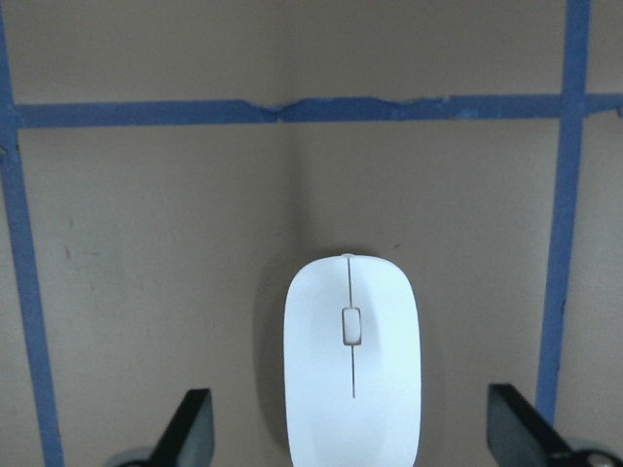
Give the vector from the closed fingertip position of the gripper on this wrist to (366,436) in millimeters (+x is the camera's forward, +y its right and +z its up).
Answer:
(39, 11, -31)

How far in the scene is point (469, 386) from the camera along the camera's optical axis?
215mm

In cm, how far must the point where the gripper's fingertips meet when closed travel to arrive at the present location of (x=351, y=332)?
3.6

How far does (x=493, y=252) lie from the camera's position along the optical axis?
20.2cm

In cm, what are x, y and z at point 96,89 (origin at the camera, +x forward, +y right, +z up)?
(18.8, -9.2, 5.9)

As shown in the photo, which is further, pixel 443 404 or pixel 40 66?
pixel 443 404

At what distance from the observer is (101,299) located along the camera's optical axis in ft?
0.68

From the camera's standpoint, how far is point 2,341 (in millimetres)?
211

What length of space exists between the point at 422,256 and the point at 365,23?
0.10 m

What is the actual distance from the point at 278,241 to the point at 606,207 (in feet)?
0.48

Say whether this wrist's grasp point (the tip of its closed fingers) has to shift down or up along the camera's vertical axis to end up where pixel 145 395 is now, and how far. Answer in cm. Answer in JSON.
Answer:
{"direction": "down", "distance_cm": 2.0}

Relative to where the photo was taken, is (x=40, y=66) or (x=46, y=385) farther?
(x=46, y=385)

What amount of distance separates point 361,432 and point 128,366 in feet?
0.37

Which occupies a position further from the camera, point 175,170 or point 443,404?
point 443,404

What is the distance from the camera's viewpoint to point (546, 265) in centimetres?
20.3

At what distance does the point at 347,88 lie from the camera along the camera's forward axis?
0.19 metres

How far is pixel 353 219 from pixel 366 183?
0.02 metres

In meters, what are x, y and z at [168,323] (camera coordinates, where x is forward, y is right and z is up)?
(0.209, -0.069, -0.043)

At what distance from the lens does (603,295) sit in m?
0.21

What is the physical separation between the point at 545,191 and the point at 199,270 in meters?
0.16

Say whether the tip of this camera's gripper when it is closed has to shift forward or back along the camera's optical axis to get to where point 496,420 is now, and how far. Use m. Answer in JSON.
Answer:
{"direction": "back", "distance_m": 0.022}

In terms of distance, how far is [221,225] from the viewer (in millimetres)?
199

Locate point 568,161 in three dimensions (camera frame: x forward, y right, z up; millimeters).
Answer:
(194, 108, 30)

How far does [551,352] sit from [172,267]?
0.18 m

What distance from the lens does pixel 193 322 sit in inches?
8.23
